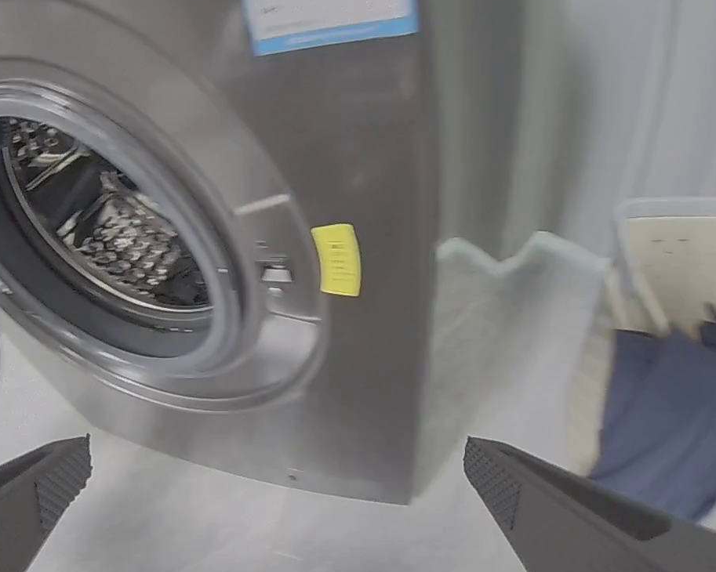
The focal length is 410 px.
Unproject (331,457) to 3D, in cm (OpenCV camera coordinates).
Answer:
(-2.5, 19.8, 46.0)

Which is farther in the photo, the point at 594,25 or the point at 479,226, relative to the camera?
the point at 479,226

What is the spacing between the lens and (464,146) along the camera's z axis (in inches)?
30.28

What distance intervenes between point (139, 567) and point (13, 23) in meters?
0.704

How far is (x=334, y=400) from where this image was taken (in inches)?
14.09

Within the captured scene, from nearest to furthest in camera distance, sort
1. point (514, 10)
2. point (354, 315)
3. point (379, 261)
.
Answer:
point (379, 261)
point (354, 315)
point (514, 10)

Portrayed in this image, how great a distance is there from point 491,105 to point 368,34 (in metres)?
0.618

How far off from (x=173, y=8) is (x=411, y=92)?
111 millimetres

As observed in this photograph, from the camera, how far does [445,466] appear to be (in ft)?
2.012

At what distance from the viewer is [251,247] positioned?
0.249m

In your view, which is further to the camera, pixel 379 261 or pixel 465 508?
pixel 465 508

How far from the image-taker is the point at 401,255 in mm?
225

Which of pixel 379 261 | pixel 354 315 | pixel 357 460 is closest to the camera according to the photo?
pixel 379 261

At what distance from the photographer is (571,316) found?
0.783 metres

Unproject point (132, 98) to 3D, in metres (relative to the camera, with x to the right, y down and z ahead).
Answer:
(-0.120, -0.102, 0.183)

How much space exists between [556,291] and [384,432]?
59.9cm

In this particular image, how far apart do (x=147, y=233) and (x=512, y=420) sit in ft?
2.218

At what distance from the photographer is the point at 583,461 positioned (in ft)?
1.736

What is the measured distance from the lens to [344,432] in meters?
0.403

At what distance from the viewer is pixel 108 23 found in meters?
0.146

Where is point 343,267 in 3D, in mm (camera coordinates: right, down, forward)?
(-8, -11, 238)

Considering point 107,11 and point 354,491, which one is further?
point 354,491

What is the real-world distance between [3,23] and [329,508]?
0.672 metres
